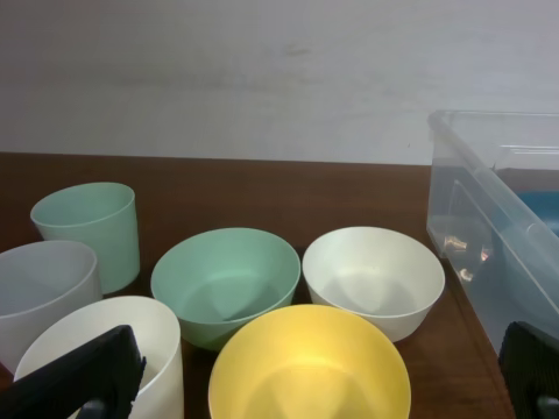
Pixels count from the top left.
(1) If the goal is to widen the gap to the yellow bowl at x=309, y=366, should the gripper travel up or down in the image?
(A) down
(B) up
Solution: B
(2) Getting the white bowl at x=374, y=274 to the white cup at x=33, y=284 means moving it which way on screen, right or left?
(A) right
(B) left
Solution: B
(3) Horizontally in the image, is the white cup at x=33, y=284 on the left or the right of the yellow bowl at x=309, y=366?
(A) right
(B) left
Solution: B
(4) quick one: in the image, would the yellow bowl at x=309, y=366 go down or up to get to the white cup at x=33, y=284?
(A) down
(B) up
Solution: B
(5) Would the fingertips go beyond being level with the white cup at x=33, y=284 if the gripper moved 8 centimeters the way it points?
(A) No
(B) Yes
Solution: A
